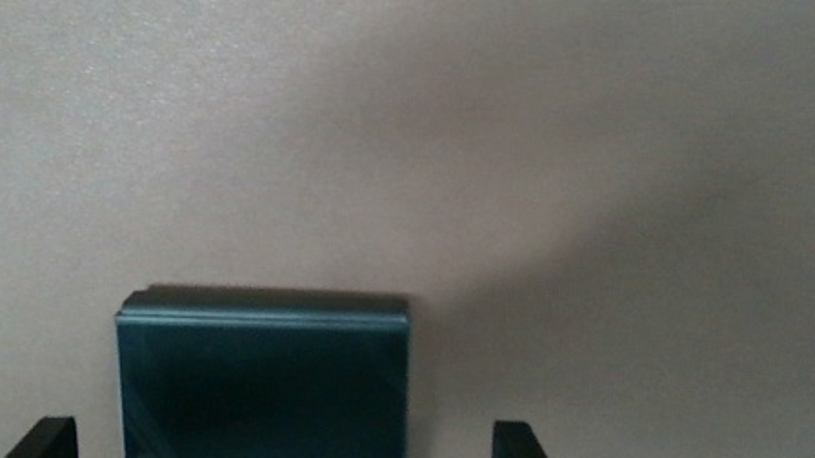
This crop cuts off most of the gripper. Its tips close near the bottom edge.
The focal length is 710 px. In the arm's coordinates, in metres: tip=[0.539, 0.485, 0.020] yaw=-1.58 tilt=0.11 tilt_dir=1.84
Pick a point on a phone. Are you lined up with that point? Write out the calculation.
Phone: at (262, 453)
Where the gripper would land: (300, 409)
Error right in the picture ≈ -0.010 m
Error up in the picture ≈ -0.012 m
Picture right, in the arm's axes = (cos(yaw), sin(yaw)) = (cos(-1.58), sin(-1.58)) = (-0.009, -1.000)
Picture up, in the arm's axes = (-sin(yaw), cos(yaw)) = (1.000, -0.009)
Move = error right × picture right + error up × picture up = -0.010 × (-0.009, -1.000) + (-0.012) × (1.000, -0.009) = (-0.012, 0.010) m
New position = tip + move = (0.539, 0.485) + (-0.012, 0.010) = (0.527, 0.495) m
Distance to move = √((-0.012)² + 0.010²) = 0.016 m
Lined up (within 0.02 m)? 0.016 < 0.02, so yes
